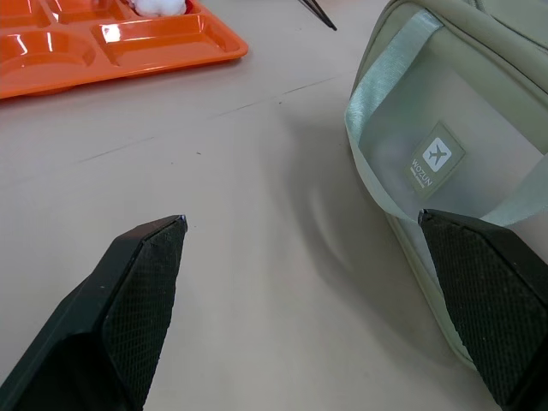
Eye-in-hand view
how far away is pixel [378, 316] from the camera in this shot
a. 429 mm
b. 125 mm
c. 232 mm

c

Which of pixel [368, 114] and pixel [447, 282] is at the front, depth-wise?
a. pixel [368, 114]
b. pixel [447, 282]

b

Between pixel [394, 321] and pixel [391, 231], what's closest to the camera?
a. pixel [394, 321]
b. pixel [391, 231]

a

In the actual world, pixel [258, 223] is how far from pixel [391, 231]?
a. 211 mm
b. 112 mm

b

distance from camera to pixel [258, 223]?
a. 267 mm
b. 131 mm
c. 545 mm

a

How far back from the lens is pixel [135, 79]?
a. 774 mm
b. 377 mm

b

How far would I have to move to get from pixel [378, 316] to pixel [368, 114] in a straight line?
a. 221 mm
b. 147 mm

b

